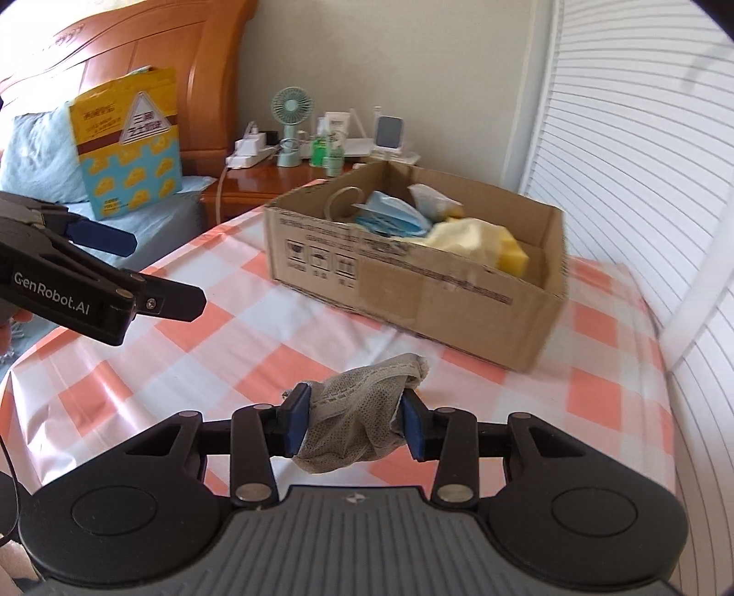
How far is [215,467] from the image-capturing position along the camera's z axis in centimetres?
17.8

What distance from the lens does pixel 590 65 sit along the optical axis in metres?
0.459

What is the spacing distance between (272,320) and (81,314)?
0.199 metres

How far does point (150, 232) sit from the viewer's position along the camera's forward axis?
575mm

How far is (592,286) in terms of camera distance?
35.9cm

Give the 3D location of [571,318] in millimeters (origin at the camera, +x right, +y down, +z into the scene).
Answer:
(224, 2, 309)

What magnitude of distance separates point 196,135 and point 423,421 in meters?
0.942

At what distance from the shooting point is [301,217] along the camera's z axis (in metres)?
0.263

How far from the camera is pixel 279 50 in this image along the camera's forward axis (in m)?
0.758

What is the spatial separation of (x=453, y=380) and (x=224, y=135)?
834 mm

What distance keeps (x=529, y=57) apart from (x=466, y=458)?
1.065 metres

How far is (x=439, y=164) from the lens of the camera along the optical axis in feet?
3.094

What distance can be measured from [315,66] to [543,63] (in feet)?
2.144

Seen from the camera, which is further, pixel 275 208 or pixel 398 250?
pixel 275 208

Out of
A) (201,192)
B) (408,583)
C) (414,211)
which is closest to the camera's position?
(408,583)

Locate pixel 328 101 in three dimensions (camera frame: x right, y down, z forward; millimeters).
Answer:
(-80, -622, 857)

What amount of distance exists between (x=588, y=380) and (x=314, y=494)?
11.05 inches

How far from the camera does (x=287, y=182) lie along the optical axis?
707 mm

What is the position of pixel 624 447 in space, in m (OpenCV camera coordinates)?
(0.206, 0.101, 0.190)

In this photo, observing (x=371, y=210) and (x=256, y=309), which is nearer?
(x=256, y=309)

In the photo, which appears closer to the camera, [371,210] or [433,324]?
[433,324]

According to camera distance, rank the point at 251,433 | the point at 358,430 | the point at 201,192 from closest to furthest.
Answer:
the point at 251,433 → the point at 358,430 → the point at 201,192

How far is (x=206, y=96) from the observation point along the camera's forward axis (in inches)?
27.13
